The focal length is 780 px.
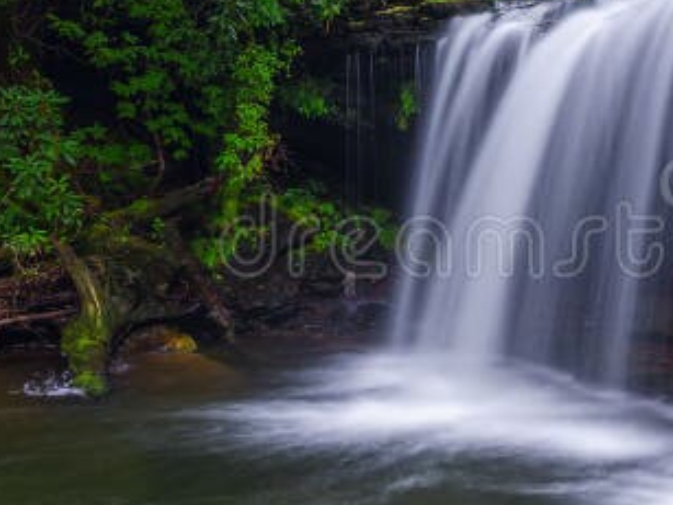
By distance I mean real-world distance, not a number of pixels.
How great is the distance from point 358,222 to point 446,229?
4.71ft

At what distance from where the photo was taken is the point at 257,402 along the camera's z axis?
656 cm

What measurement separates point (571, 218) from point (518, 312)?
46.8 inches

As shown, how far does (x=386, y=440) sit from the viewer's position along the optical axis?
5.70 m

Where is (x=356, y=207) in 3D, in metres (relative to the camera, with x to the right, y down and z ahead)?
(0.32, -0.56, 9.86)

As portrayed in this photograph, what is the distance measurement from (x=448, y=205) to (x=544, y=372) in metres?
2.19

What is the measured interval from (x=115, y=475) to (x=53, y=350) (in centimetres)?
317

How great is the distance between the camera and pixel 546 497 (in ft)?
14.6

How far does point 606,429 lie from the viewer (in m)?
5.62

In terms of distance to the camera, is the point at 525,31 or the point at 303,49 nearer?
the point at 525,31

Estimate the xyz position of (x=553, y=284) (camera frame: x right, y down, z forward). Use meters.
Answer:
(2.11, 0.31, 7.36)

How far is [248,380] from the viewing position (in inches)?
283

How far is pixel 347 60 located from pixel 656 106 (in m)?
4.23

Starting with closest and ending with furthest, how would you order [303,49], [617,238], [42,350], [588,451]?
[588,451] < [617,238] < [42,350] < [303,49]

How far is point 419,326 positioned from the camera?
28.1ft

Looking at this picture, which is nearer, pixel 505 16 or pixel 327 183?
pixel 505 16

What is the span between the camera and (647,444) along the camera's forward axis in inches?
205

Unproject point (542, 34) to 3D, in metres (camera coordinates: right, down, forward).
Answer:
(2.10, -2.23, 7.68)

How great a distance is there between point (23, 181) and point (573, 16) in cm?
539

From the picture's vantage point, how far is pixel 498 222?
7.80 metres

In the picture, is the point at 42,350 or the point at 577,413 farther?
the point at 42,350

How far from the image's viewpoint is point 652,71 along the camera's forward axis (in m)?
6.15

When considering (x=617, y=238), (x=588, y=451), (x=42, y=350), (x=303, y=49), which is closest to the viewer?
(x=588, y=451)
